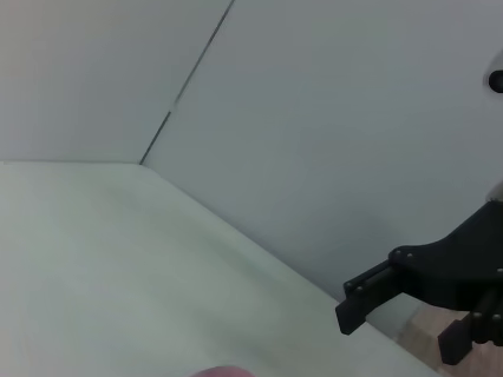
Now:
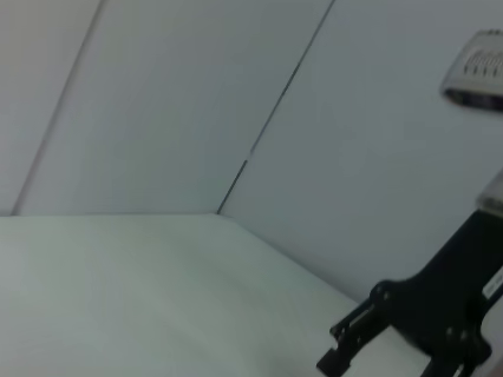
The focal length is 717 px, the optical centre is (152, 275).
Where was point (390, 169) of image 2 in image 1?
[313, 124]
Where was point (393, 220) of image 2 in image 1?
[315, 177]
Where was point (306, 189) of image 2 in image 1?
[230, 142]
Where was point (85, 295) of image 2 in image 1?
out of view
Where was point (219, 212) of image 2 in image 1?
[141, 163]
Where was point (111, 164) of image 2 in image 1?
[27, 107]
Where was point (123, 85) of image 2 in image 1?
[40, 20]
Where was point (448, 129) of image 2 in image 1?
[371, 85]
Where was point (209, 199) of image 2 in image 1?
[131, 150]
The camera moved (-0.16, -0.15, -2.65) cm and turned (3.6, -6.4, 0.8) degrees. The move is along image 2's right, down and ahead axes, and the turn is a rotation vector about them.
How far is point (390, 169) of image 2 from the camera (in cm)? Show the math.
Match in image 1: (313, 124)
Lens distortion: small
Corrected for the turn = (313, 124) rotated by (-3.6, 6.4, -0.8) degrees = (395, 164)
Parallax in x = 395 − 390 = 5 px, too small to triangulate
Estimated depth ≈ 81.9 cm
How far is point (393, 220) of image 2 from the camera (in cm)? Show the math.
Match in image 1: (315, 177)
Lens distortion: small
Corrected for the turn = (315, 177) rotated by (-3.6, 6.4, -0.8) degrees = (399, 217)
Parallax in x = 399 − 393 = 6 px, too small to triangulate
Estimated depth ≈ 82.4 cm
